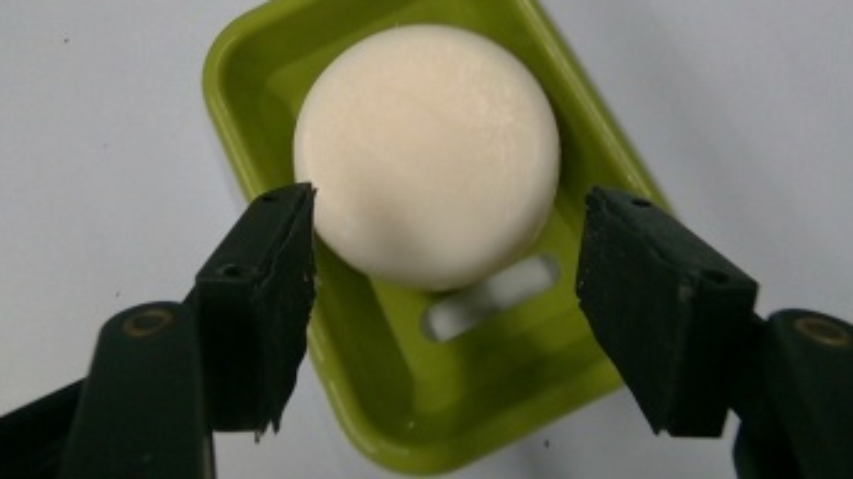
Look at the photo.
Relative to the round white soap bar, is the green soap dish at column 280, row 72 up or down in the image?
Answer: up
With an aperture of 0.04 metres, is the gripper wide enough for the round white soap bar? Write 1 for yes and 0 for no.
Answer: 0
Taking the green soap dish at column 280, row 72 as the fixed target, in which direction, right or left, must the round white soap bar travel within the frame?
Answer: left
